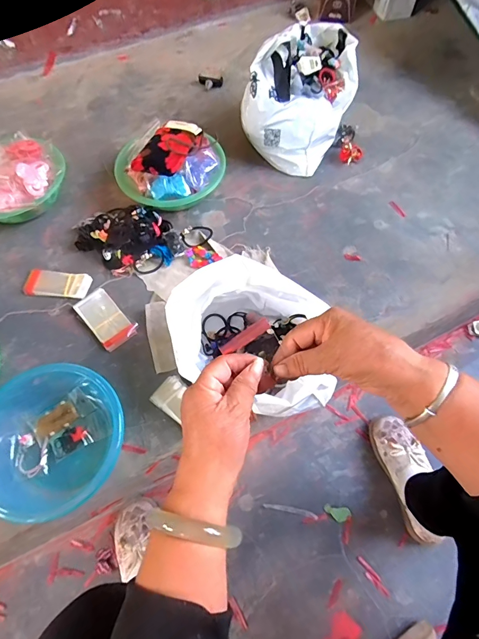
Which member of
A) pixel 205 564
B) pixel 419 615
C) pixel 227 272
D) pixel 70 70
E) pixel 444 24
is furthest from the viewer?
pixel 444 24

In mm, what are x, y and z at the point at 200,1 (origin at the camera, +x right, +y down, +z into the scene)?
(-127, -1022, 1196)

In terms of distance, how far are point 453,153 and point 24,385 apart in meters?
1.11

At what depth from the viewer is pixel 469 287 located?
758mm

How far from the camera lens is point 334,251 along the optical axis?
800 mm

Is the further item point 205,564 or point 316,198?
point 316,198

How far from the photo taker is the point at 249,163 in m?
0.93

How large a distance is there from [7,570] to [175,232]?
2.408 ft

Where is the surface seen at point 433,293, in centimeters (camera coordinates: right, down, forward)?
(39.1, -5.3, 75.1)

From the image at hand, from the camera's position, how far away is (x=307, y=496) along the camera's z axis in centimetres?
75.3

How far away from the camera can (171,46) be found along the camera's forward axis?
3.883ft

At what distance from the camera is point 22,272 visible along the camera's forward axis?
772mm

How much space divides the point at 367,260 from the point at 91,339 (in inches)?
23.01

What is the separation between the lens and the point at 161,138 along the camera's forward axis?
0.76 metres

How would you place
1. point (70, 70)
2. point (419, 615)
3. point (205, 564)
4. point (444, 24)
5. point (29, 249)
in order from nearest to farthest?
point (205, 564) < point (419, 615) < point (29, 249) < point (70, 70) < point (444, 24)

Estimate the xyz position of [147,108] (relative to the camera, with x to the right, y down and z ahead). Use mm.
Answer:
(-259, -590, 1042)

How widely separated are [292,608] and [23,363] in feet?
2.19

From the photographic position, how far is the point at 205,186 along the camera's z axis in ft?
2.59

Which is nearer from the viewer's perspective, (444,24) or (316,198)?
(316,198)

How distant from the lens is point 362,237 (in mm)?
816

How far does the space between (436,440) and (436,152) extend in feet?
2.96

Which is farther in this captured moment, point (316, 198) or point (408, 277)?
point (316, 198)

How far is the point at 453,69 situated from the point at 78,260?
4.081 ft
